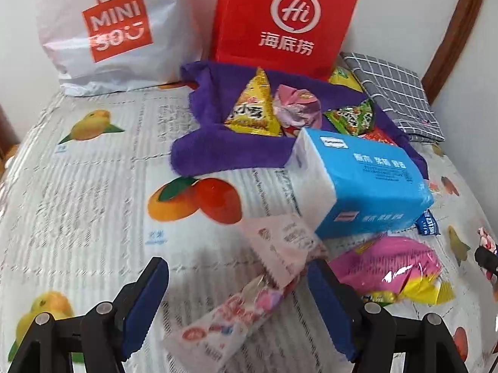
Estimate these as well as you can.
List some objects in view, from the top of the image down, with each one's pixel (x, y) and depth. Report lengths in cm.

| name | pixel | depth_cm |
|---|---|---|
| yellow snack bag | [340, 76] | 40.3 |
| checkered cloth | [399, 91] | 45.2 |
| pink candy wrapper | [295, 109] | 23.3 |
| yellow snack bag | [252, 112] | 25.6 |
| green snack packet | [359, 120] | 30.9 |
| purple cloth | [213, 147] | 20.9 |
| blue tissue pack | [342, 185] | 16.7 |
| small blue packet | [426, 224] | 22.4 |
| pink snack packet | [284, 244] | 15.8 |
| pink snack packet | [386, 263] | 13.3 |
| yellow snack bag | [383, 298] | 15.1 |

